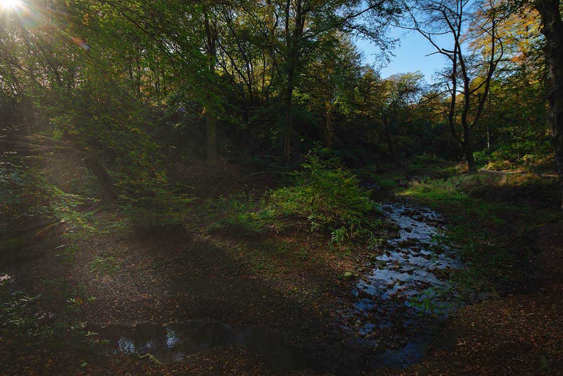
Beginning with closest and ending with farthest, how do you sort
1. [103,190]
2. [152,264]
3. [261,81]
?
[152,264] → [103,190] → [261,81]

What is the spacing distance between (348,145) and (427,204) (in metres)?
12.4

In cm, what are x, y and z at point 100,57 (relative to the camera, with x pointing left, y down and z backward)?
(389, -284, -516)

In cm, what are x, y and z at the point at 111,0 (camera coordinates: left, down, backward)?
(345, -383, -481)

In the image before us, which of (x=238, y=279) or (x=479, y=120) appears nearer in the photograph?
(x=238, y=279)

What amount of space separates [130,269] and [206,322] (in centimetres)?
297

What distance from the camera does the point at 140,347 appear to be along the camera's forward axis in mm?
3843

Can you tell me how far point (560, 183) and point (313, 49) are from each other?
1019cm

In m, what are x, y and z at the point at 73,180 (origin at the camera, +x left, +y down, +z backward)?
(7.97, -0.32, -9.38)

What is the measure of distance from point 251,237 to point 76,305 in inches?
158

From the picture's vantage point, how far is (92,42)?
16.0ft

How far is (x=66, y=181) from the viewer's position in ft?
31.1

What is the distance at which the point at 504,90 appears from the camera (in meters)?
11.1

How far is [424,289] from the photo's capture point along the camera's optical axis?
4.96m

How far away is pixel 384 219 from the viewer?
31.6 feet

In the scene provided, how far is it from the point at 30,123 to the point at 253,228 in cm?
982

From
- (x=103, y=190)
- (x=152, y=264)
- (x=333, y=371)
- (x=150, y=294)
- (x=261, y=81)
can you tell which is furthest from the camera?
(x=261, y=81)

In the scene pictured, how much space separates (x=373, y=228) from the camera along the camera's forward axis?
8.48m

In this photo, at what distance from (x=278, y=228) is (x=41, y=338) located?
5.42 m

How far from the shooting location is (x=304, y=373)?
3.06m

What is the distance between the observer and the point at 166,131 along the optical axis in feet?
48.5

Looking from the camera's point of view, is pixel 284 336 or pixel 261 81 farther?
pixel 261 81

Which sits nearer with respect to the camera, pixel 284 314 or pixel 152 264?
pixel 284 314
